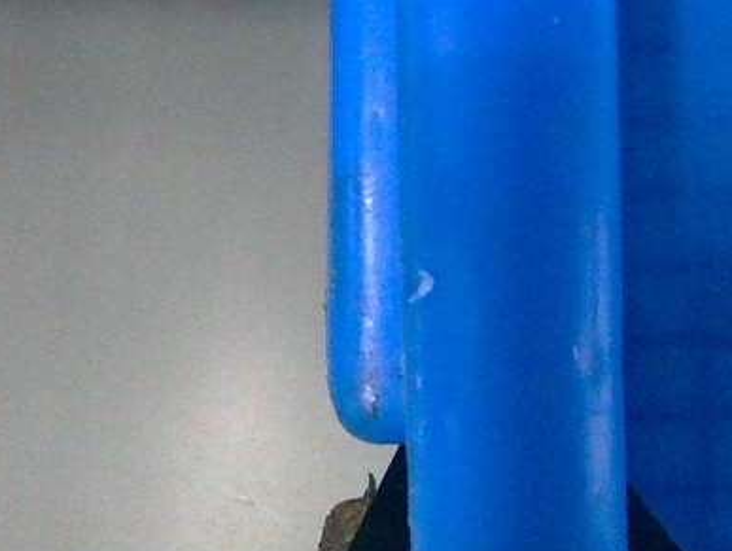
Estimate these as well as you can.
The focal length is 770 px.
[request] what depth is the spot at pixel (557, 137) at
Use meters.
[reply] 0.061
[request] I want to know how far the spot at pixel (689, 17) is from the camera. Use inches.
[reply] 8.4
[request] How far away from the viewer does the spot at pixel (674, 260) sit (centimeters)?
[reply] 20.9
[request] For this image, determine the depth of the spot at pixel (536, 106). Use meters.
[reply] 0.061
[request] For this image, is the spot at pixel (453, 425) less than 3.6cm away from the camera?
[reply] No.
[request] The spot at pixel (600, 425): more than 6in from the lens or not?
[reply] No.
